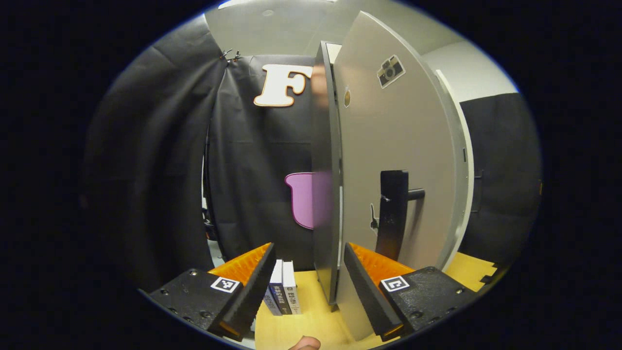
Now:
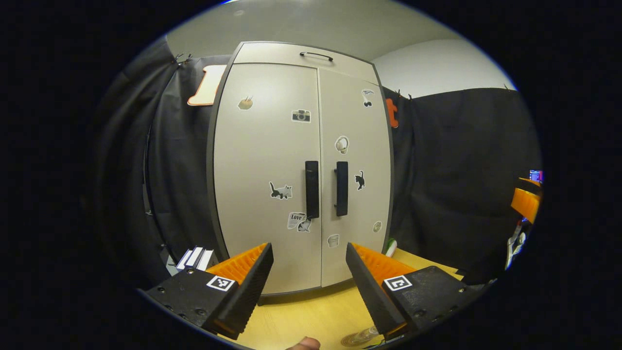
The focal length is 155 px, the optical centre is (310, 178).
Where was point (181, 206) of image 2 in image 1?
[247, 216]
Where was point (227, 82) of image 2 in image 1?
[342, 80]
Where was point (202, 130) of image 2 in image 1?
[274, 132]
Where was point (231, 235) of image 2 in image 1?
hidden
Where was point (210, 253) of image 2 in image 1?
[290, 264]
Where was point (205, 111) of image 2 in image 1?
[277, 112]
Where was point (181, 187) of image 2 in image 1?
[248, 195]
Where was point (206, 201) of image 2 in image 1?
[280, 211]
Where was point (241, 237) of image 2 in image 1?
hidden
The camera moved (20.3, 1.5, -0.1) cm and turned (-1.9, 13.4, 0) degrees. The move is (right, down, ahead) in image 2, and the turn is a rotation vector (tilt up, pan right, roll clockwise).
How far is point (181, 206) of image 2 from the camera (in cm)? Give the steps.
In image 1: (247, 216)
Lens distortion: too large to triangulate
Depth: about 53.3 cm
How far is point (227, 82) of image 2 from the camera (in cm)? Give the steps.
In image 1: (342, 80)
Lens distortion: too large to triangulate
Depth: about 26.5 cm
